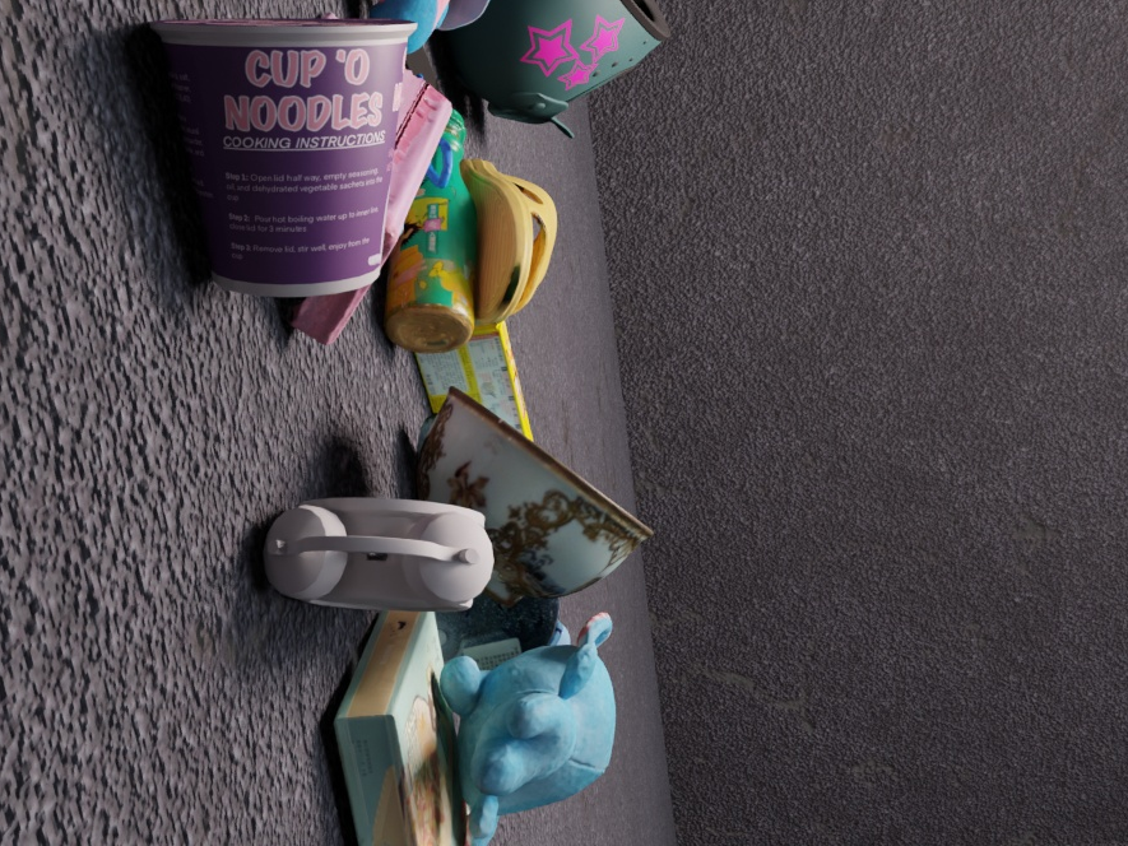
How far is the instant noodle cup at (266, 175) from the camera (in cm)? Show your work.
Edges: (282, 19), (282, 298)
Physical size across the line of sight ≈ 13.6 cm
Size in the image = 298 - 19 = 279 px
Focal length ≈ 1170 px
Distance from the camera = focal length × physical size / size in the image = 1170 × 13.6 / 279 = 57.0 cm
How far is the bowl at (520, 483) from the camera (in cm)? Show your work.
Edges: (428, 421), (621, 563)
Physical size across the line of sight ≈ 15.3 cm
Size in the image = √((621 - 428)² + (563 - 421)²) = 240 px
Distance from the camera = focal length × physical size / size in the image = 1170 × 15.3 / 240 = 74.6 cm
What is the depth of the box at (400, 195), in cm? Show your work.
Edges: (436, 90), (316, 342)
Physical size across the line of sight ≈ 17.5 cm
Size in the image = √((436 - 316)² + (342 - 90)²) = 279 px
Distance from the camera = focal length × physical size / size in the image = 1170 × 17.5 / 279 = 73.4 cm
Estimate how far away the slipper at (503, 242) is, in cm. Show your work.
Edges: (479, 158), (496, 324)
Physical size across the line of sight ≈ 13.9 cm
Size in the image = √((496 - 479)² + (324 - 158)²) = 167 px
Distance from the camera = focal length × physical size / size in the image = 1170 × 13.9 / 167 = 97.4 cm
